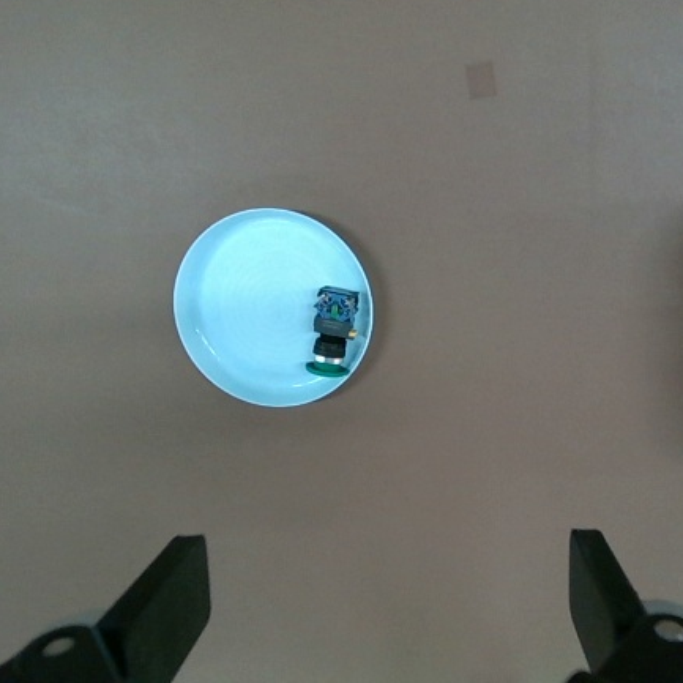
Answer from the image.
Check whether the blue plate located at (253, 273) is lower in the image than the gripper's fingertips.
no

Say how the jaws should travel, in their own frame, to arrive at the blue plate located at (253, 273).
left by 15.5 centimetres, up by 6.1 centimetres and forward by 40.7 centimetres

